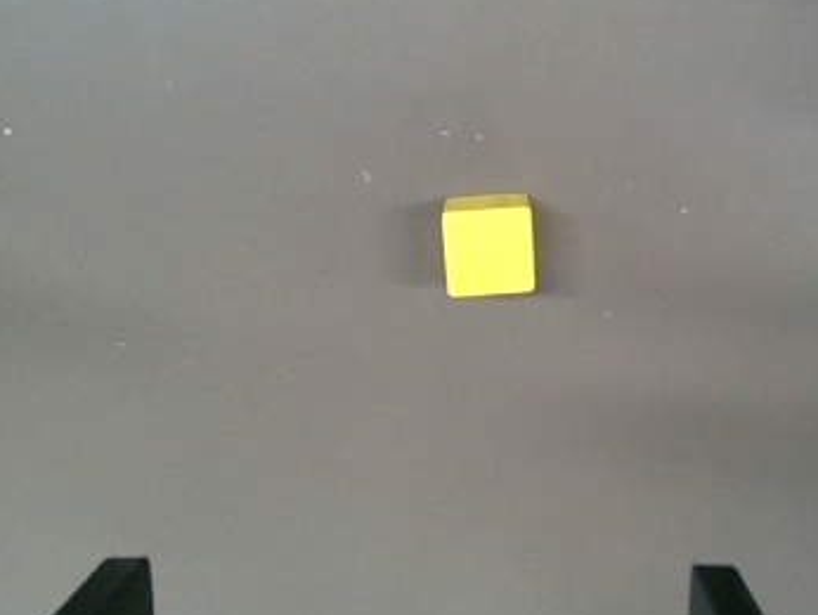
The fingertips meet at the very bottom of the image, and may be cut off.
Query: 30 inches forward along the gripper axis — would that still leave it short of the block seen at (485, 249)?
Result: no
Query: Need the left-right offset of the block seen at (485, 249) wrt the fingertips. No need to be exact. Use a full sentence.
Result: In the left-right direction, the block seen at (485, 249) is displaced from the claw by 1 centimeter to the right.
